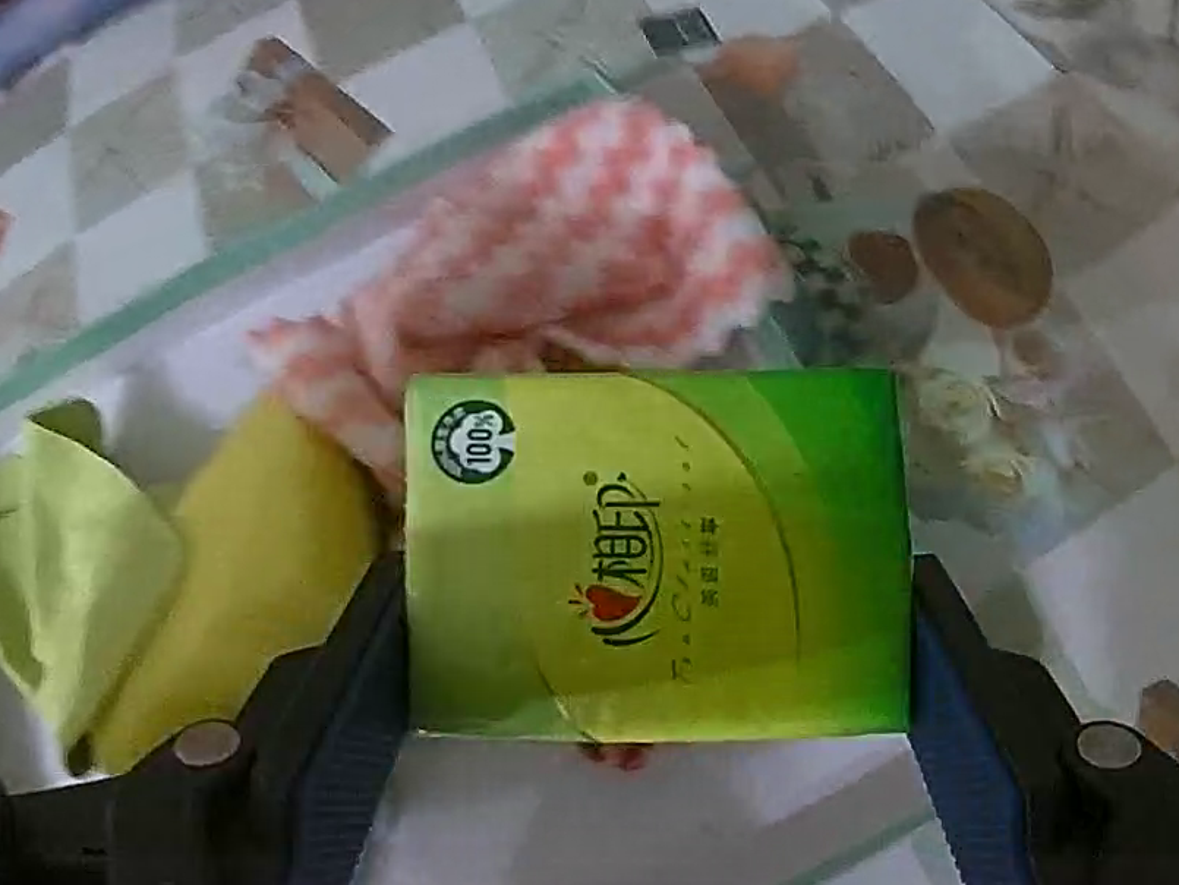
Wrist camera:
Measured in 3D, the distance from the green tissue pack at (626, 556) to the pink checked cloth at (601, 239) is 15 centimetres.
